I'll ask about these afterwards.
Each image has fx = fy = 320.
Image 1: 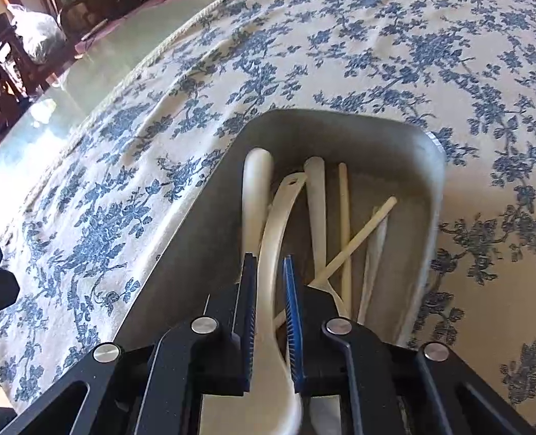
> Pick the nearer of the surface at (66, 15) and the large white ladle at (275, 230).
large white ladle at (275, 230)
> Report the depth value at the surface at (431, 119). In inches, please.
8.7
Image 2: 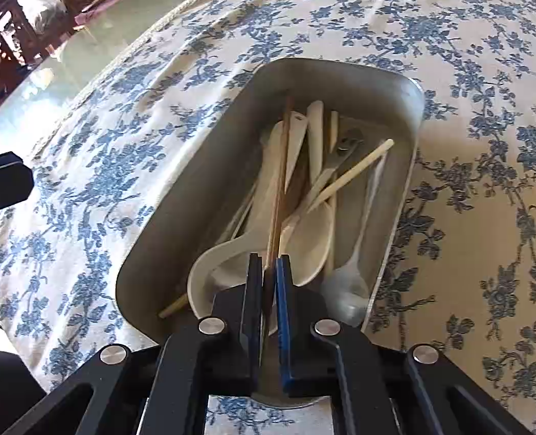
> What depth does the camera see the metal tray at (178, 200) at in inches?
7.0
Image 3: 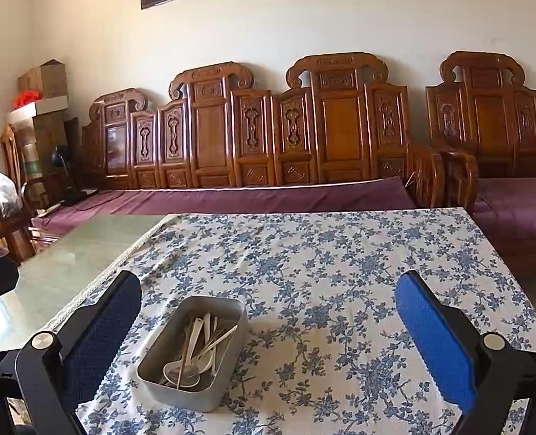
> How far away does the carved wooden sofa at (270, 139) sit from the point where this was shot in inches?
62.5
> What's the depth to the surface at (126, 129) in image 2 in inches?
11.9
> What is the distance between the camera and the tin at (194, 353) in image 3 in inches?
18.9
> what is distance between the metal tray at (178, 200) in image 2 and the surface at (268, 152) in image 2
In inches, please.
3.0
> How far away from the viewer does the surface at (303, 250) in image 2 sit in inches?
7.0
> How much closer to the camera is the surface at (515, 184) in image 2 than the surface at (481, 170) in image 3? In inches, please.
44.6
